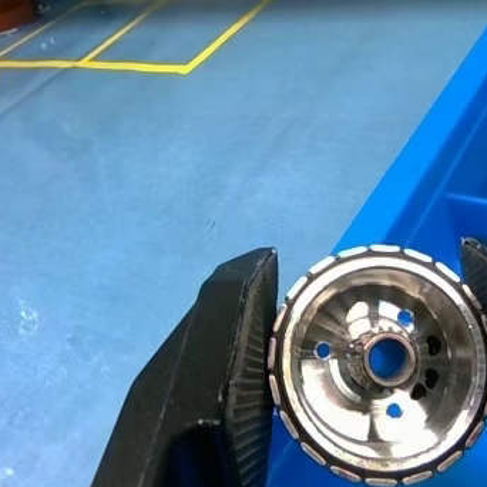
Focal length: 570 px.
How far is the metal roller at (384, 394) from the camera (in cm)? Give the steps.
Actual size ≈ 3.6 cm
Edges: (365, 246), (396, 485)
Apparent size = √((396 − 365)² + (485 − 246)²) = 241 px
Distance from the camera = focal length × actual size ÷ apparent size = 570 × 3.6 ÷ 241 = 8.5 cm
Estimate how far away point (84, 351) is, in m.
0.276
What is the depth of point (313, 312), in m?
0.091
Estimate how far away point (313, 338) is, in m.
0.091
